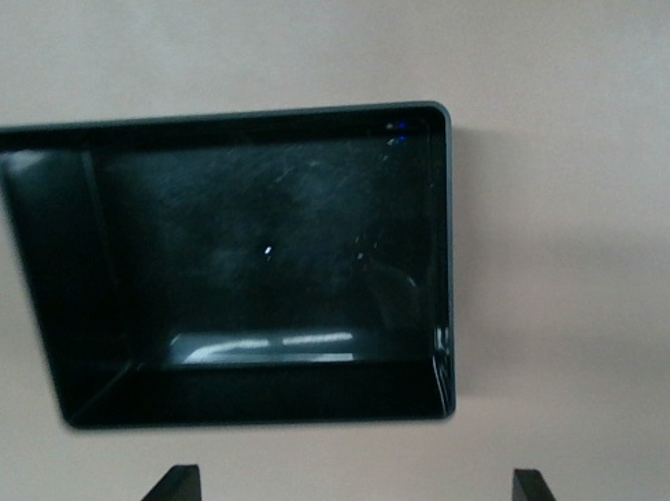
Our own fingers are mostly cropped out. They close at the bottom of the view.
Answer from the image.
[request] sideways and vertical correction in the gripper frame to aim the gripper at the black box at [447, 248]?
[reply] Aligning the claw with the black box at [447, 248] in the end effector's frame takes 5.0 cm right and 6.3 cm up.
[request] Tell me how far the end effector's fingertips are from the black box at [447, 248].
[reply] The fingertips are 24.6 cm from the black box at [447, 248].
